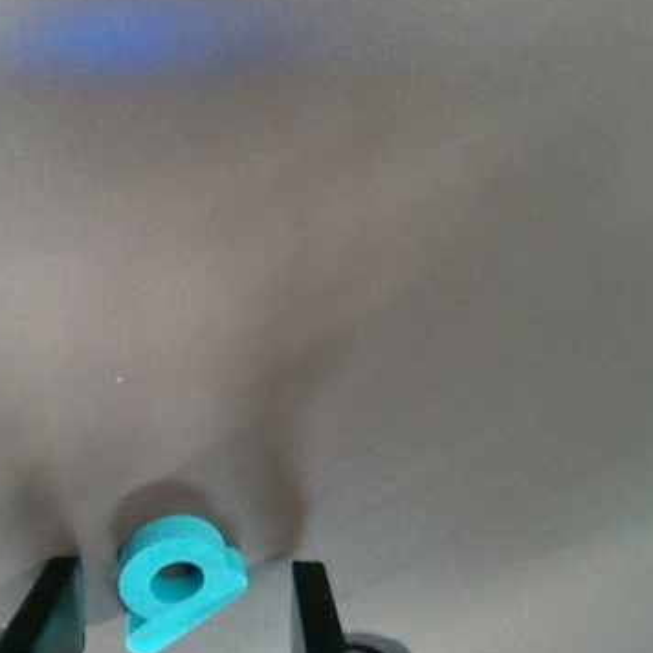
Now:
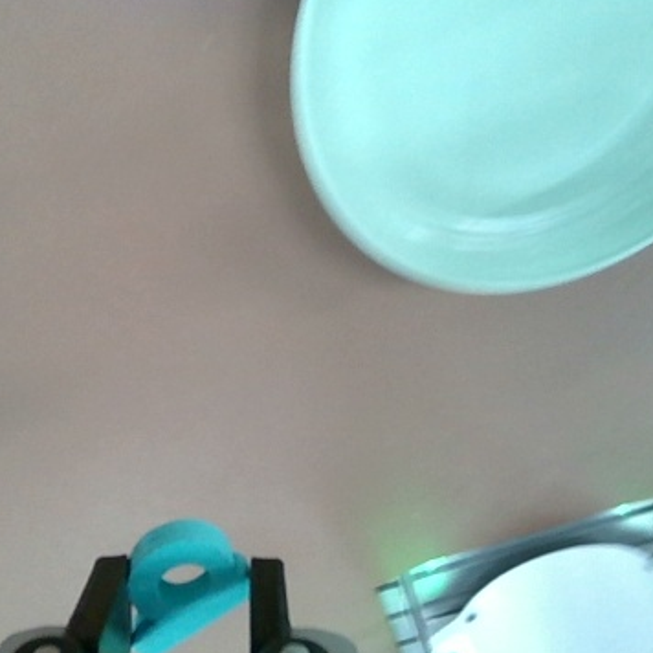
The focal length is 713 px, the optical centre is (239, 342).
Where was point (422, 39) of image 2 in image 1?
out of view
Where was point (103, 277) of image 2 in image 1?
out of view
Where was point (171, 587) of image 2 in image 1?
moved
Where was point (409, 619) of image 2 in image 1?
out of view
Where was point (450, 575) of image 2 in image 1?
out of view
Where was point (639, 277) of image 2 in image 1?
out of view
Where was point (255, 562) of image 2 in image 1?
on the gripper
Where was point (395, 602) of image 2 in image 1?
out of view
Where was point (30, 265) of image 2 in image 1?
out of view
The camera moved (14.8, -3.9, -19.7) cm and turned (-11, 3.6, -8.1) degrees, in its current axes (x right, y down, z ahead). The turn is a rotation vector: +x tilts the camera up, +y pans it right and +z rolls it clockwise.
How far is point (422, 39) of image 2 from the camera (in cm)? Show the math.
Match in image 1: out of view, so can't triangulate
Depth by eye ≈ 26.2 cm
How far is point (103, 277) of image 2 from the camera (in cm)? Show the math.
Match in image 1: out of view, so can't triangulate
Depth by eye ≈ 31.4 cm
